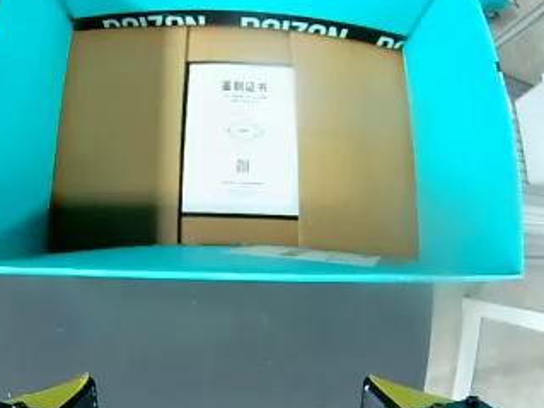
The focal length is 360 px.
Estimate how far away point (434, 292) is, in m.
0.353
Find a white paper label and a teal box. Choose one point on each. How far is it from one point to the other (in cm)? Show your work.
White paper label: pixel (239, 135), depth: about 34.8 cm
Teal box: pixel (9, 144), depth: about 25.2 cm
Gap in the image plane: about 19.7 cm
Depth gap = 34.8 - 25.2 = 9.6 cm
Straight-line distance = sqrt(gap in the image plane^2 + depth gap^2) = sqrt(19.7^2 + 9.6^2) = 21.9 cm
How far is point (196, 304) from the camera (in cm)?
35.0
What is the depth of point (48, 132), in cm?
32.0
